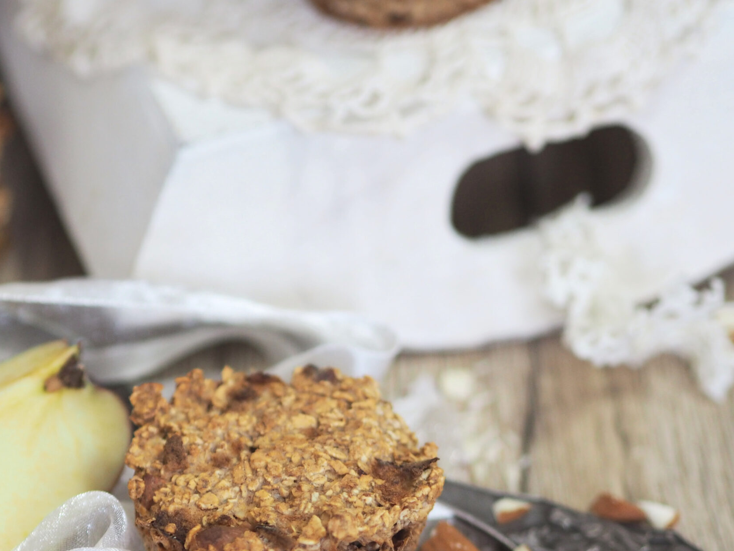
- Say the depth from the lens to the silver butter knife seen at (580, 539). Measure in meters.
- Approx. 0.289 m.
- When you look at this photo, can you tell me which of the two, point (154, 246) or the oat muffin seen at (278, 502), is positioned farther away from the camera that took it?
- Point (154, 246).
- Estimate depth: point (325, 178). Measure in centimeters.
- Approx. 31.6 cm.
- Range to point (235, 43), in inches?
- Approx. 12.6 in.
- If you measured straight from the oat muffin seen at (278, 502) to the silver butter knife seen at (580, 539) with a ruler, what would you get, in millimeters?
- Approx. 68 mm.
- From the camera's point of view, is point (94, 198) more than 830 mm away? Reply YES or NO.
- NO.
